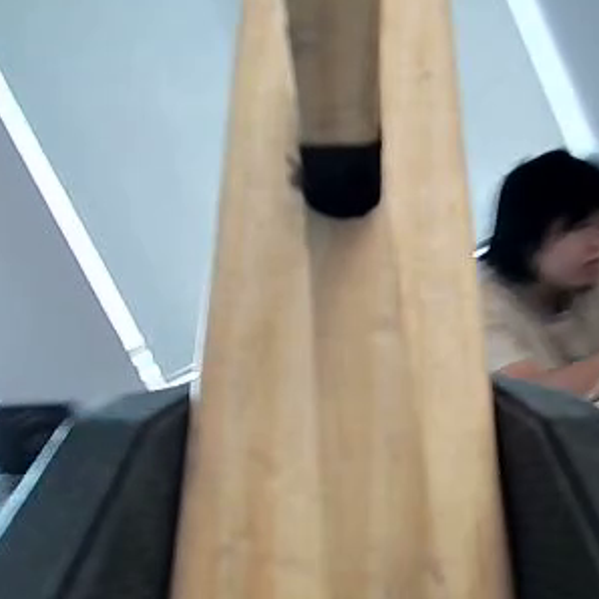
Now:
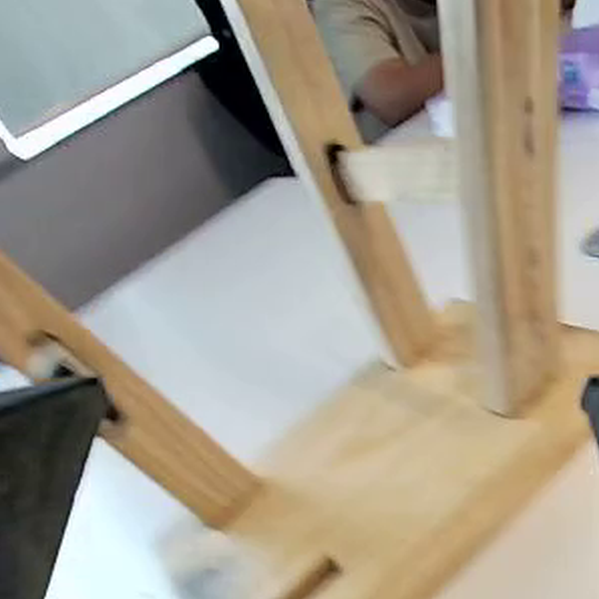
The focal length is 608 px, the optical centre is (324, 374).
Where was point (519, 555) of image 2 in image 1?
out of view
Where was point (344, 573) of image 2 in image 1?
out of view
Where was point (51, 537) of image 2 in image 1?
on the gripper
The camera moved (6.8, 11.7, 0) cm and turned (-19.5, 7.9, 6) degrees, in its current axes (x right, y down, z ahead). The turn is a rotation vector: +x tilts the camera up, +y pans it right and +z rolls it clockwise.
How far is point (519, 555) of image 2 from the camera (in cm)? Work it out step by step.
In image 1: out of view, so can't triangulate
Depth by eye ≈ 23.8 cm
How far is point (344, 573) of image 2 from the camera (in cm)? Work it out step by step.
In image 1: out of view, so can't triangulate
Depth by eye ≈ 24.3 cm
